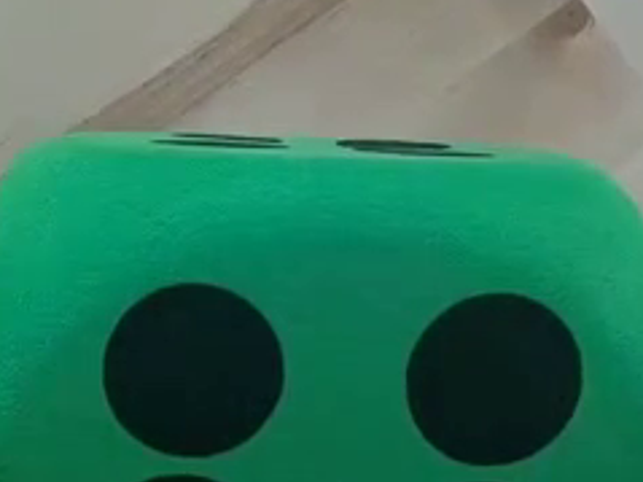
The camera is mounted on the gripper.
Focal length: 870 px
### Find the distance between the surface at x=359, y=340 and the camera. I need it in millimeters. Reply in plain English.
From the lens, the surface at x=359, y=340 is about 82 mm away.

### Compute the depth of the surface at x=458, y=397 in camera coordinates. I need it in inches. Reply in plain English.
The surface at x=458, y=397 sits 3.3 in from the camera.

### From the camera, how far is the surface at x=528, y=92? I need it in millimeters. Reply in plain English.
From where the picture was taken, the surface at x=528, y=92 is about 235 mm away.

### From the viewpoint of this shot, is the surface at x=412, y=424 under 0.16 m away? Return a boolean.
true

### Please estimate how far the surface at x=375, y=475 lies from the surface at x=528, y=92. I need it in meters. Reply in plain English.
Measured point to point, the surface at x=375, y=475 and the surface at x=528, y=92 are 0.170 m apart.

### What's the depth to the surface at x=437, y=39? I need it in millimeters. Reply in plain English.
The estimated depth of the surface at x=437, y=39 from the camera is 230 mm.

